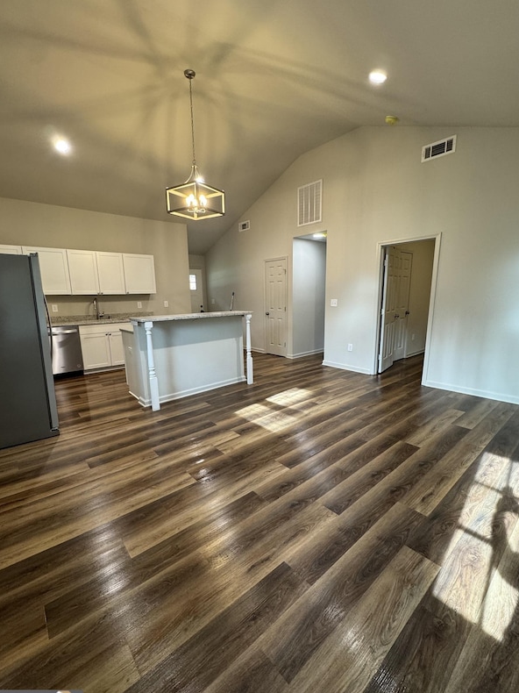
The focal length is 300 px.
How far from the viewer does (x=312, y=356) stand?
6.69 m

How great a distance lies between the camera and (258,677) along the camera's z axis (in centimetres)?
110

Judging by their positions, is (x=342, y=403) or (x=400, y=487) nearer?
(x=400, y=487)

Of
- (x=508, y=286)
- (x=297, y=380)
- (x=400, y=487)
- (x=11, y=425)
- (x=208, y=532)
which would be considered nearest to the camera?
(x=208, y=532)

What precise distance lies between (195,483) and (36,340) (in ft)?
6.76

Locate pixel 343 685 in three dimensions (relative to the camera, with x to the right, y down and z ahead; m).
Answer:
(0.30, 1.24, 1.08)

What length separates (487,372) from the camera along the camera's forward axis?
13.0 feet

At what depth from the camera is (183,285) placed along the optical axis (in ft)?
23.4

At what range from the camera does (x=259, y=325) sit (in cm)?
723

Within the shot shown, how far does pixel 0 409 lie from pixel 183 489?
196cm

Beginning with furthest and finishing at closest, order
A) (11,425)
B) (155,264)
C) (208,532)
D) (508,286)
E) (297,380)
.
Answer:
(155,264) → (297,380) → (508,286) → (11,425) → (208,532)

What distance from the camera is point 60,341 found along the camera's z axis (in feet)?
16.7

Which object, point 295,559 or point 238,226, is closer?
point 295,559

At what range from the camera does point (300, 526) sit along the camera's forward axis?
6.02 ft

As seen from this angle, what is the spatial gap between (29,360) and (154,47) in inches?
134

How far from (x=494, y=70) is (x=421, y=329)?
471 centimetres

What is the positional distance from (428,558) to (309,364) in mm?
4363

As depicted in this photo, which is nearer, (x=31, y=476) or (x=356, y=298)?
(x=31, y=476)

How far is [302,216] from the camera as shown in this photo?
230 inches

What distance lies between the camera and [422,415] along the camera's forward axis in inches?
136

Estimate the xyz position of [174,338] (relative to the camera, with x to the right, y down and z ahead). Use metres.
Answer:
(-1.13, -0.10, 3.92)

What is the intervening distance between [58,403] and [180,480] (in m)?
2.72

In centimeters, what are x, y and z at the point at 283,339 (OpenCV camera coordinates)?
(52, -13, 662)
